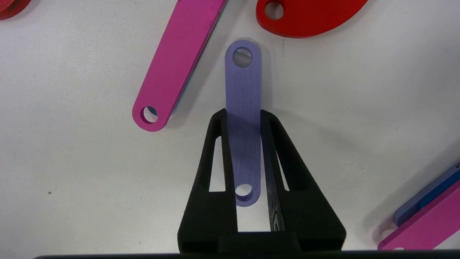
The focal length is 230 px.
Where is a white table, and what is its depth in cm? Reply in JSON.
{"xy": [72, 180], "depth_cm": 15.1}
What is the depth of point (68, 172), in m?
0.150
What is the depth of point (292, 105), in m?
0.127
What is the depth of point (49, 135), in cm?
14.5
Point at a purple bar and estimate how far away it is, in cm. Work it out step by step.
Location: (243, 108)
Edges: (243, 39), (243, 206)
Apparent span = 206 - 39 = 167 px
Real span: about 8.8 cm
Distance from the camera = focal length * real span / apparent span = 230 * 8.8 / 167 = 12.1 cm
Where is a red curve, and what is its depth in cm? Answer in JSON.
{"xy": [308, 17], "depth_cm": 10.9}
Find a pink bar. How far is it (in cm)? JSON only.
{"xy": [179, 61], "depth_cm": 11.6}
